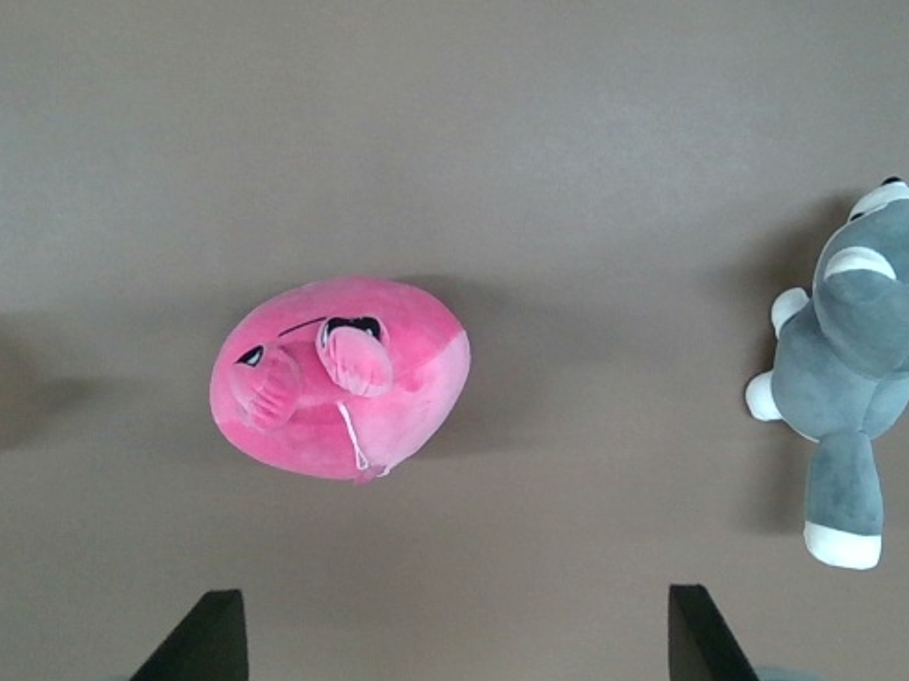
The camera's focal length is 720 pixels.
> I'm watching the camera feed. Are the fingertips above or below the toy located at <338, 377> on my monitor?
below
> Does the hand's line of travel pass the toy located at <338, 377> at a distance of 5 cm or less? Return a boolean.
false
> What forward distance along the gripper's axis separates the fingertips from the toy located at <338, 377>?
259 mm
